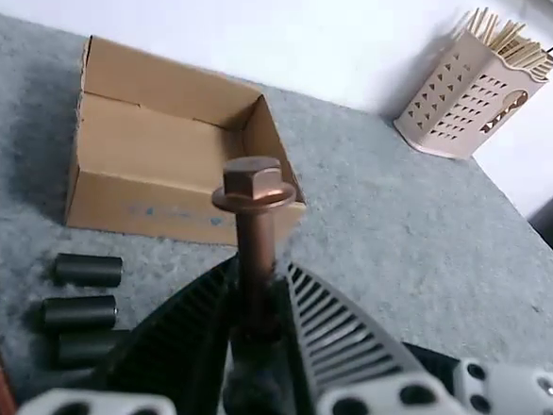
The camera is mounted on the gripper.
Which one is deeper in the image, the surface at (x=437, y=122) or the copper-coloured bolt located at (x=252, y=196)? The surface at (x=437, y=122).
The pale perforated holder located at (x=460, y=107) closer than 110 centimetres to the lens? Yes.
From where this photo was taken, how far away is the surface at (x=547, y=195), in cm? 110 centimetres.
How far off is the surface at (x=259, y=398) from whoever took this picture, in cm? 12 centimetres.
